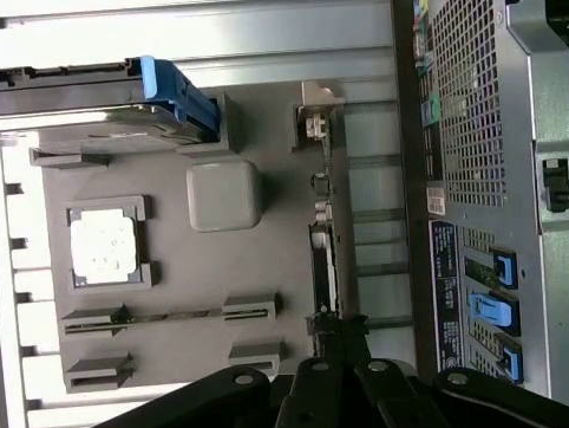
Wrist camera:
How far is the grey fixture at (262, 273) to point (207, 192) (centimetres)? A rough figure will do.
I'd say 15cm.
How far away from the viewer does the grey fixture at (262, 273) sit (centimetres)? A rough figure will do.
34cm from the camera.
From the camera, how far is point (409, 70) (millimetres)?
Its depth is about 311mm.
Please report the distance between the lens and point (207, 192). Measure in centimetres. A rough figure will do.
It's about 19cm away.
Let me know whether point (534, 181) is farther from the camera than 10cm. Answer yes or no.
yes
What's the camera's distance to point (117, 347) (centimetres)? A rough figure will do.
Roughly 34cm.
